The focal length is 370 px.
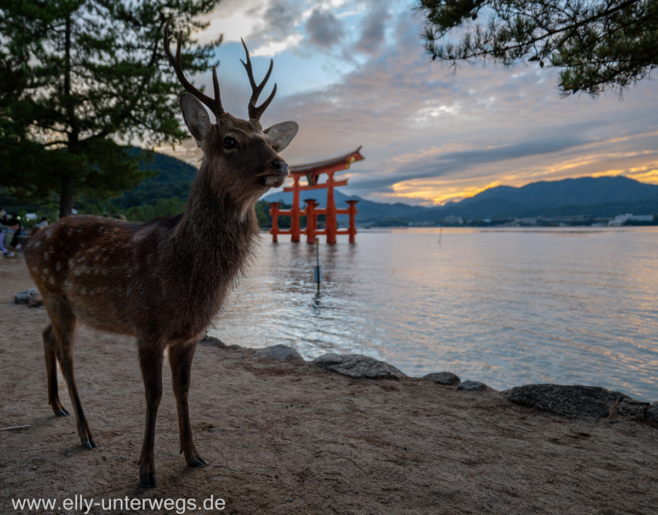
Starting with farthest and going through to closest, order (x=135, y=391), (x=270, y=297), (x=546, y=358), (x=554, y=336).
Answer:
(x=270, y=297) → (x=554, y=336) → (x=546, y=358) → (x=135, y=391)

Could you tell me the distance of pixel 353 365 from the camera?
523 centimetres

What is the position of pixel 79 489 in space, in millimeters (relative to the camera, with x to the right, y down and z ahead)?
(-1616, 1506, 2408)

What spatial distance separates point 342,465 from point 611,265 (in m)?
32.5

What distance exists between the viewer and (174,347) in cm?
271

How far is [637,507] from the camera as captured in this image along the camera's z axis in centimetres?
241

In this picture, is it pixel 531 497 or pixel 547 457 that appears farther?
pixel 547 457

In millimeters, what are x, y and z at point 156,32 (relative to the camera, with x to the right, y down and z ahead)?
(-7668, -10009, 16516)

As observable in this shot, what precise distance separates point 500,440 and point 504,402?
110cm

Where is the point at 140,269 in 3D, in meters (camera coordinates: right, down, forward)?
(-1.30, 0.09, 2.57)

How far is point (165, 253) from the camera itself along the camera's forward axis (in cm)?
254

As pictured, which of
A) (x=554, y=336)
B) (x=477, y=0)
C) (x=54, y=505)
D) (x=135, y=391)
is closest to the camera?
(x=54, y=505)

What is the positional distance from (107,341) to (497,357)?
7643 millimetres

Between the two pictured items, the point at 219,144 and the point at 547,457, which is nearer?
the point at 219,144

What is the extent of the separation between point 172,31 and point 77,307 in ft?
59.5

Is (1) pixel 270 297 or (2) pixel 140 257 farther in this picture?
(1) pixel 270 297

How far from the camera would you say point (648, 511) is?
93.7 inches

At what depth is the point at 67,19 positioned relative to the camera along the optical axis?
53.0 ft

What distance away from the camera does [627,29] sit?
16.7ft

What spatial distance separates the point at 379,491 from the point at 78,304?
2.56 meters

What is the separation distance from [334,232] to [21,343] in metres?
37.4

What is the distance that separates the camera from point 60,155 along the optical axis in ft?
48.5

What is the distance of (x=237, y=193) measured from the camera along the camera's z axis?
246 centimetres
